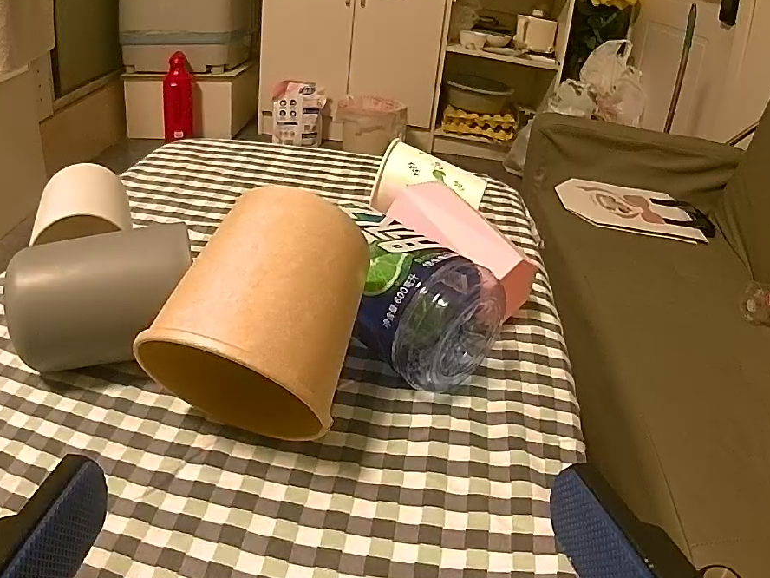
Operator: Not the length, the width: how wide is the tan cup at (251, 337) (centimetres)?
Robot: 7.6
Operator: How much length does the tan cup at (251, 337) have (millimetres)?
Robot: 112
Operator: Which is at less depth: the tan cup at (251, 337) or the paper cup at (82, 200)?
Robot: tan cup
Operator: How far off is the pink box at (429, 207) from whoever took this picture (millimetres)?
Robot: 341
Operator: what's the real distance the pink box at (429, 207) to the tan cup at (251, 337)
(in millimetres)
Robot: 194
